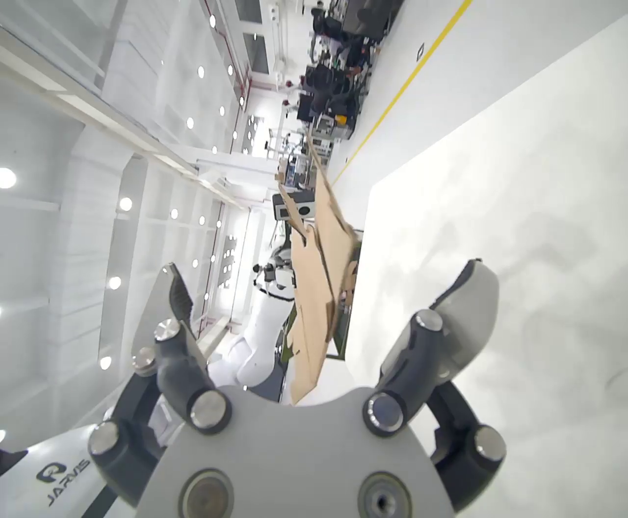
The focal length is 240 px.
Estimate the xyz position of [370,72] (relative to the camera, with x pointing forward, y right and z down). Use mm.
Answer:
(3729, 1137, -2897)

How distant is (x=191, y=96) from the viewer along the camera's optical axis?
17.351ft

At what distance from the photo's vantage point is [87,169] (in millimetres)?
3737

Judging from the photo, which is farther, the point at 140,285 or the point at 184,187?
the point at 184,187

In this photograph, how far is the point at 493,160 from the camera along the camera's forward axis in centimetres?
28.2

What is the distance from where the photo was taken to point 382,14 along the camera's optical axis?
283.1 cm

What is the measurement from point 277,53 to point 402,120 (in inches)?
227.28

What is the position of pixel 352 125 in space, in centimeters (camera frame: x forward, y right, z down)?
(398.8, 86.3, -210.2)

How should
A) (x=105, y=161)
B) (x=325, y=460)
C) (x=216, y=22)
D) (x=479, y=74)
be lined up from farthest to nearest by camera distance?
(x=216, y=22)
(x=105, y=161)
(x=479, y=74)
(x=325, y=460)

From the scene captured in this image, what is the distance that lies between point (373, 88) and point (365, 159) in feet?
3.906

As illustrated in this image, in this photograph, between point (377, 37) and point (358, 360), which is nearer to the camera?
point (358, 360)

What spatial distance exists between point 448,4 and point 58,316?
6.095 meters

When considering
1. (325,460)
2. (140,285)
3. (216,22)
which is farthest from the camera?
(216,22)

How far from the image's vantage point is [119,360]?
15.161ft

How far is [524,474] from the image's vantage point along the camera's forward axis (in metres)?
0.179

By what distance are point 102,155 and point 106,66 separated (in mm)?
1409

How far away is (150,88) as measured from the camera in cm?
419.0

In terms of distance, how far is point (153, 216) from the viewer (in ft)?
17.178

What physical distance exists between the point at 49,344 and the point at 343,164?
18.813 ft

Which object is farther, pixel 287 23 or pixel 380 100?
pixel 287 23

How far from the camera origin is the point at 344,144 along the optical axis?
4729 mm

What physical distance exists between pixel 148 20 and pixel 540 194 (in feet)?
19.761

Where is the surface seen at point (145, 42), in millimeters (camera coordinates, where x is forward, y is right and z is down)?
(3825, -2715, -3576)
